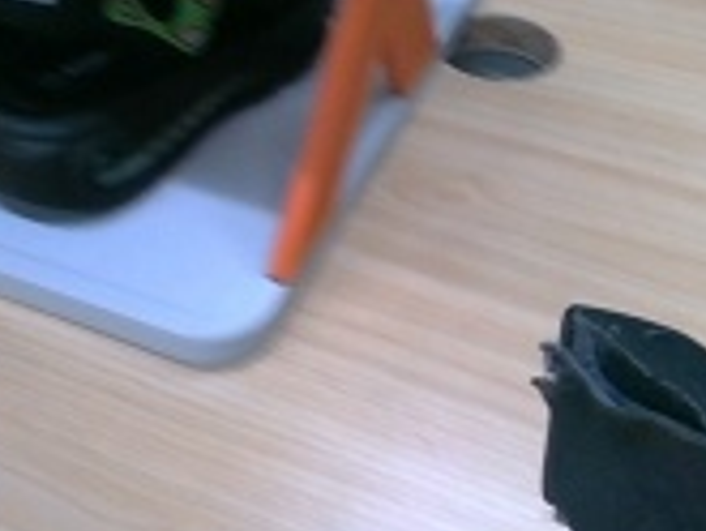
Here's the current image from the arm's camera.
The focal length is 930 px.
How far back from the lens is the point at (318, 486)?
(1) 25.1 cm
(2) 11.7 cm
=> (1) 25.1 cm
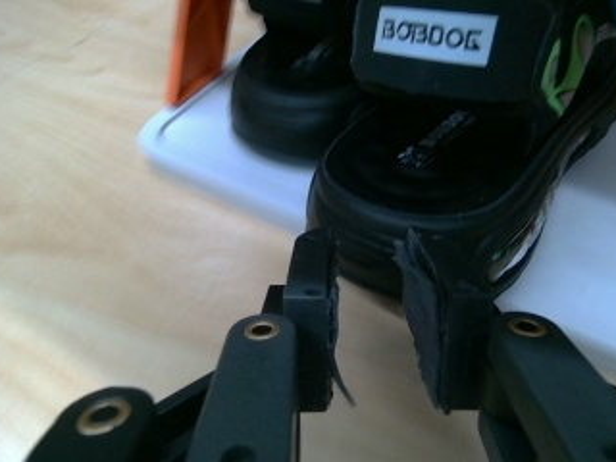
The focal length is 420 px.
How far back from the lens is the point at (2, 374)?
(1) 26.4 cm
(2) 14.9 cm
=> (2) 14.9 cm
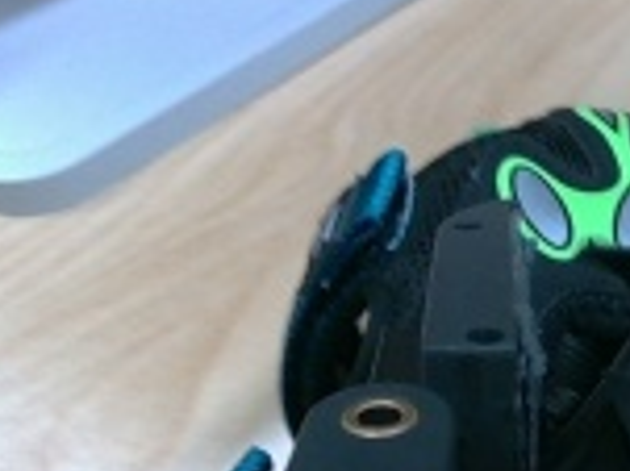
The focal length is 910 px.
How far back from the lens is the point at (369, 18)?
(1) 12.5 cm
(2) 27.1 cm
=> (2) 27.1 cm
